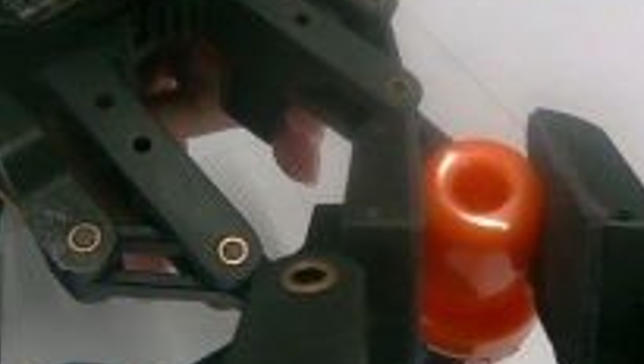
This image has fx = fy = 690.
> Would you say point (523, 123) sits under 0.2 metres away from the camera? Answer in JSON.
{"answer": false}
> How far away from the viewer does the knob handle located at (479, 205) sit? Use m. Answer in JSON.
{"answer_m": 0.088}
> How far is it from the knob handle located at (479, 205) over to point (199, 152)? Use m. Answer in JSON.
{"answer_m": 0.218}
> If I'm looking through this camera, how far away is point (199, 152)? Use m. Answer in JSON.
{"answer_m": 0.294}
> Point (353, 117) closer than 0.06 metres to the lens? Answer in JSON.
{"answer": false}
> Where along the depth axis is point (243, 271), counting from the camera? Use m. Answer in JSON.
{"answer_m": 0.112}
